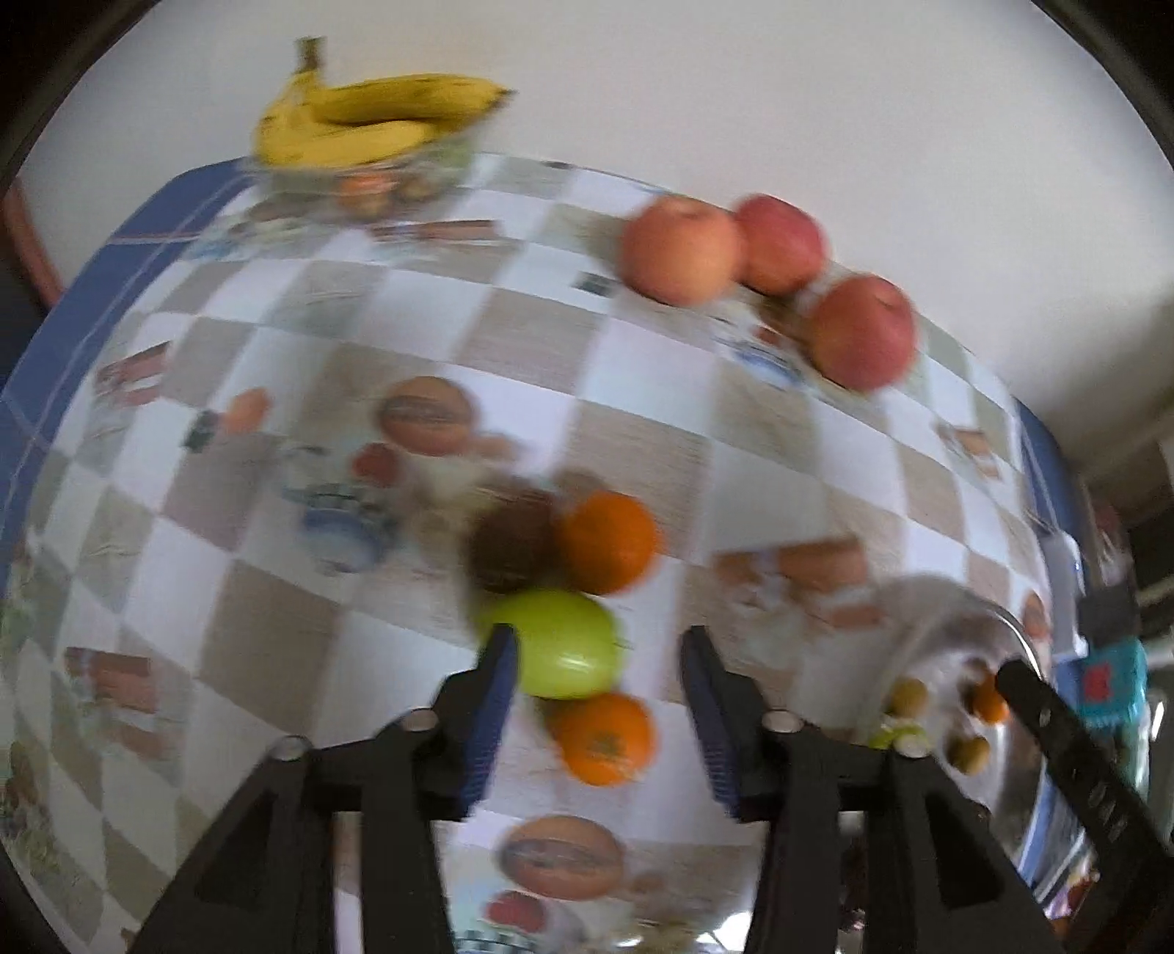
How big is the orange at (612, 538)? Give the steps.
Real size ≈ 3.6 cm
Edges: (569, 574), (647, 509)
Size in pixels = √((647 - 569)² + (574 - 509)²) = 102 px
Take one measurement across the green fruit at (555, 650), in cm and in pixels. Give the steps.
Real size ≈ 3.9 cm
Edges: (538, 589), (569, 698)
Size in pixels = √((569 - 538)² + (698 - 589)²) = 113 px
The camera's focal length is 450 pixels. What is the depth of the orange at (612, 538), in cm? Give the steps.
Distance = focal length × real size / size in pixels = 450 × 3.6 / 102 = 15.9 cm
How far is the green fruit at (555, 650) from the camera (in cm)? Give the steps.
Distance = focal length × real size / size in pixels = 450 × 3.9 / 113 = 15.5 cm
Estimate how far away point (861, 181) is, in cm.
24.1
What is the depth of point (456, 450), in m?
0.19
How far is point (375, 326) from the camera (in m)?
0.20
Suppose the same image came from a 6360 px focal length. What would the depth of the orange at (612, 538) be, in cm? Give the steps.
Distance = focal length × real size / size in pixels = 6360 × 3.6 / 102 = 224.5 cm
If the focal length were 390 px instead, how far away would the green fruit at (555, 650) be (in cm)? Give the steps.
Distance = focal length × real size / size in pixels = 390 × 3.9 / 113 = 13.5 cm
